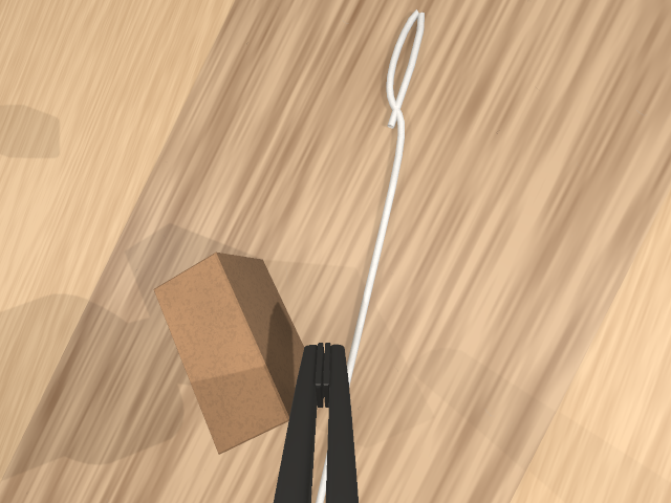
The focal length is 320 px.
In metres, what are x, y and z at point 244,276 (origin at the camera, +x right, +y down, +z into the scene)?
(-0.046, 0.013, 0.164)

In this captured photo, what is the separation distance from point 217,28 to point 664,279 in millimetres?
302

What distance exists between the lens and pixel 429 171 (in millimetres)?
182

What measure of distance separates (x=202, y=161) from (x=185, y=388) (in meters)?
0.15

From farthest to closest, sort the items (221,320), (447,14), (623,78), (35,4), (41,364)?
(35,4) → (41,364) → (447,14) → (623,78) → (221,320)

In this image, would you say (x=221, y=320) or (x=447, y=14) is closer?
(x=221, y=320)

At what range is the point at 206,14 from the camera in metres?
0.23

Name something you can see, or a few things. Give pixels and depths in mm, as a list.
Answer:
- box (234, 345): 142 mm

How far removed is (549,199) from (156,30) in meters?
0.28

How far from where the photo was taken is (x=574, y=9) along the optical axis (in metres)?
0.17

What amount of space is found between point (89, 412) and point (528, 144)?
31.8 centimetres

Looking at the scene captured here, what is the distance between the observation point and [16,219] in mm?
248

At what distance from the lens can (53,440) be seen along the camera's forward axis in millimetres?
220

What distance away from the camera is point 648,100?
0.16 meters

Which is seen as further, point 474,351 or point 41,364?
point 41,364

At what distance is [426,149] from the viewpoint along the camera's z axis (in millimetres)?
184

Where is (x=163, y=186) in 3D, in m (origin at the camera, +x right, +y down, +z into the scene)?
(-0.118, -0.045, 0.220)

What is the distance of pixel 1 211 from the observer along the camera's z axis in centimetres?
25.2
